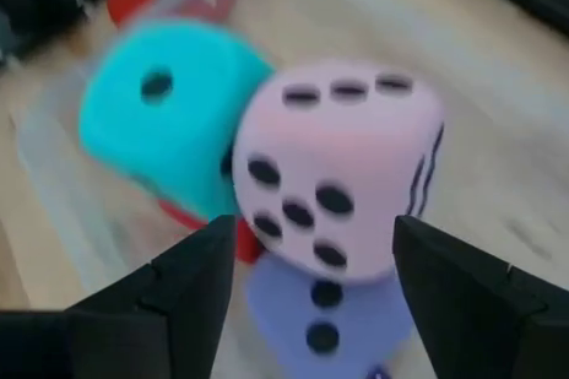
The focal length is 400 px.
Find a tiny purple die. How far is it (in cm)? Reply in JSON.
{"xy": [335, 326], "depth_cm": 20.0}
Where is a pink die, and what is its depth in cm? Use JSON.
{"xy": [341, 129], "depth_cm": 15.3}
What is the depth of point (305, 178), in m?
0.16
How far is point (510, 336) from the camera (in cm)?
6.0
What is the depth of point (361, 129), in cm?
15.3
